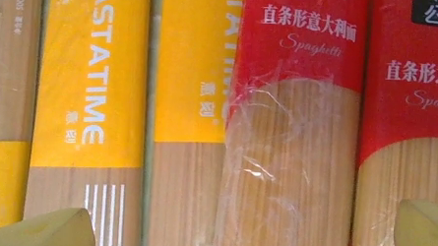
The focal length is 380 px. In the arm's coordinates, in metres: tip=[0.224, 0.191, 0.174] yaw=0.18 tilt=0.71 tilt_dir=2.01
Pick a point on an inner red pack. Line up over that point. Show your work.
Inner red pack: pixel (292, 131)
Spot straight below the gripper: (291, 192)
Error right in the image ≈ 0.003 m
Error up in the image ≈ 0.032 m
Image right, in the arm's axes = (cos(yaw), sin(yaw)) = (cos(0.18), sin(0.18)) = (0.984, 0.179)
Image up, in the arm's axes = (-sin(yaw), cos(yaw)) = (-0.179, 0.984)
Move = error right · image right + error up · image up = 0.003 · (0.984, 0.179) + 0.032 · (-0.179, 0.984) = (-0.003, 0.032) m
Goal = tip + move = (0.224, 0.191) + (-0.003, 0.032) = (0.221, 0.223) m
Distance to move = √((-0.003)² + 0.032²) = 0.032 m
Already lined up (within 0.02 m)? 0.032 ≥ 0.02, so no
